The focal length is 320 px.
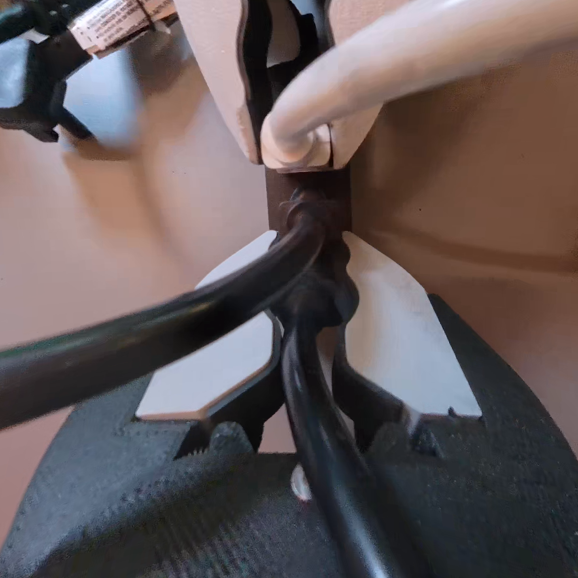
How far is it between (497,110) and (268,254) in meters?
0.171

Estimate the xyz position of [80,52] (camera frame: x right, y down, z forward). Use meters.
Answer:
(-0.090, -0.104, 0.137)

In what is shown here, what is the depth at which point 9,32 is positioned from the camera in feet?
0.402

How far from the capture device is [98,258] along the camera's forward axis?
18.2 centimetres

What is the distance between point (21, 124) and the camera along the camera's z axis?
0.139 meters

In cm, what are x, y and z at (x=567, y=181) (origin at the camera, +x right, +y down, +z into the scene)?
(15.2, -5.9, 15.7)

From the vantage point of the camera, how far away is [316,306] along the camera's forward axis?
3.96 inches

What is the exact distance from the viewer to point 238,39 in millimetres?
87

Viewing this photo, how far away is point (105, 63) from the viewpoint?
0.551 ft

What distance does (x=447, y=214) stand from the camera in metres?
0.165

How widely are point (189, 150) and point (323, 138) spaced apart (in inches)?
4.03

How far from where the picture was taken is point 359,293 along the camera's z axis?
0.093 metres

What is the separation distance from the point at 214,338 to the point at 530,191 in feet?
0.626

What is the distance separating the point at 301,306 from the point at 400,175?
4.39 inches

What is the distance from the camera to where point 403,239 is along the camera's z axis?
0.553ft

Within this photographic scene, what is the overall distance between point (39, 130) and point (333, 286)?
5.93 inches

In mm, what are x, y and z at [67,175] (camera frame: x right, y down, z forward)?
(-118, -63, 177)

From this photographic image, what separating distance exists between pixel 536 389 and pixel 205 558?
197 millimetres
